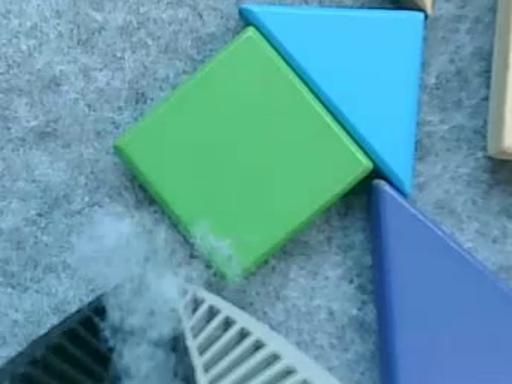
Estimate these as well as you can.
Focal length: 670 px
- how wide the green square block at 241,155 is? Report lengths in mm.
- around 34 mm
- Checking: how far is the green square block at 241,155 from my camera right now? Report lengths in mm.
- around 121 mm
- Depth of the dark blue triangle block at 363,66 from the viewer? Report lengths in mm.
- around 121 mm
